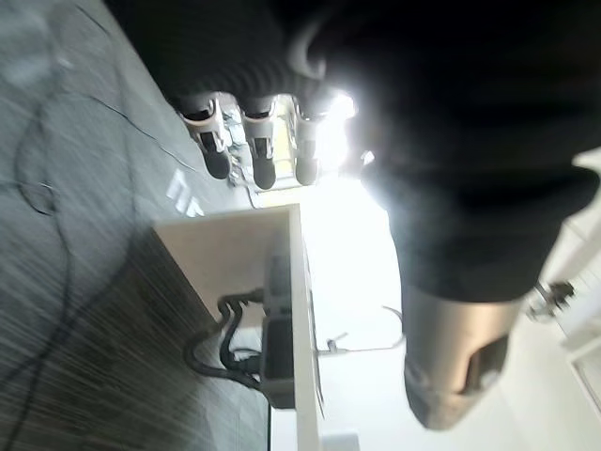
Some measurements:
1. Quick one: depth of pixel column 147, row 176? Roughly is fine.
Roughly 137 cm from the viewpoint.
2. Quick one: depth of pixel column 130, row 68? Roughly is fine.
Roughly 132 cm from the viewpoint.
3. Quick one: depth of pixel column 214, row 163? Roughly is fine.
Roughly 17 cm from the viewpoint.
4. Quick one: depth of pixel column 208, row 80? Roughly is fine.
Roughly 7 cm from the viewpoint.
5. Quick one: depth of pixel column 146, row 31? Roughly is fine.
Roughly 6 cm from the viewpoint.
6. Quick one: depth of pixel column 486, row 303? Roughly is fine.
Roughly 7 cm from the viewpoint.
